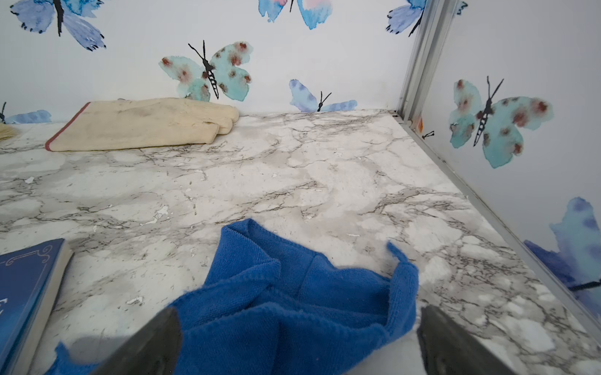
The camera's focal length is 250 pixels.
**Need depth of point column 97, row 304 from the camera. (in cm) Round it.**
18 centimeters.

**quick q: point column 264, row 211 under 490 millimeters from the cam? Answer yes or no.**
Yes.

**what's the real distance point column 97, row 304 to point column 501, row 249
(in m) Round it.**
0.35 meters.

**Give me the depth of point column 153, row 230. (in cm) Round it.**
23 centimeters.

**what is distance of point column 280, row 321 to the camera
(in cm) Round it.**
13 centimeters.

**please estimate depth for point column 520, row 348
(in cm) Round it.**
18 centimeters.

